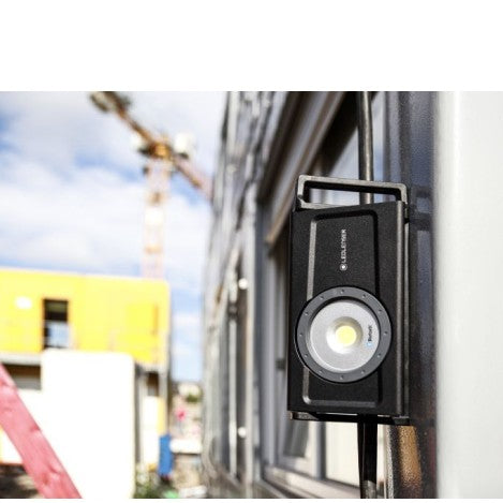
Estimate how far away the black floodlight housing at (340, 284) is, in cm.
74.4
